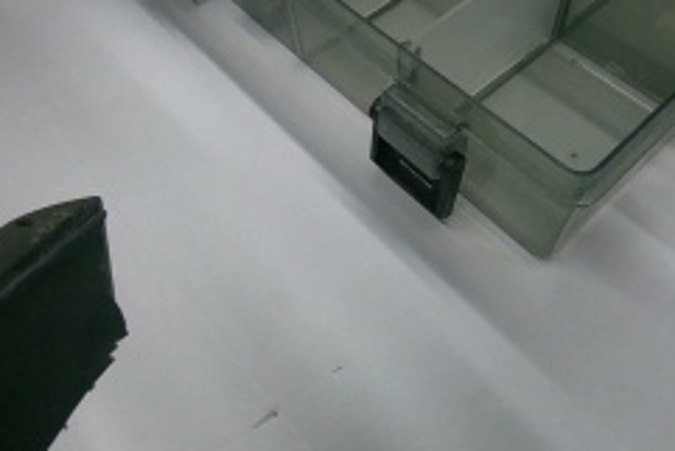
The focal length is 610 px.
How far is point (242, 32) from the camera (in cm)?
20.2
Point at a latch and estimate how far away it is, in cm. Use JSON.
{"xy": [418, 144], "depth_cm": 14.1}
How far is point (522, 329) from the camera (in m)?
0.14
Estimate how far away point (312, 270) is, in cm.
15.5
